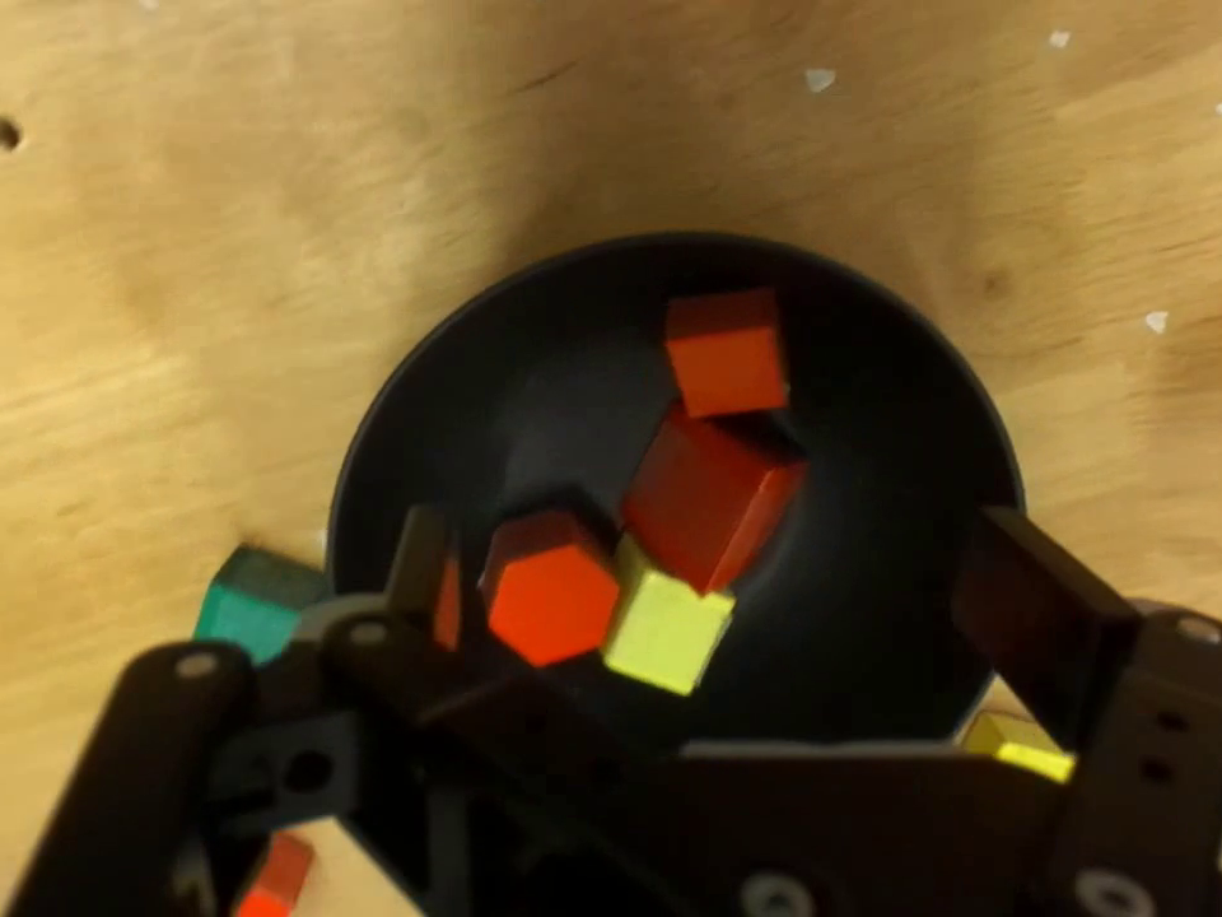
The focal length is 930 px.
Q1. Is the breadth of the plain red block at [731, 375] smaller than 1 cm?
A1. Nope.

Q2. the depth at the plain red block at [731, 375]? Report lengths in centimeters. Roughly is fine.
A2. 25 cm.

Q3. What is the Euclidean distance between the pale yellow block at [671, 632] and the plain red block at [731, 375]? Report lengths in centimeters. Roughly is fine.
A3. 8 cm.

Q4. What distance separates the dark red block at [688, 497] from the hexagonal red block at [553, 606]? Report lengths in centimeters. Roughly is fine.
A4. 5 cm.

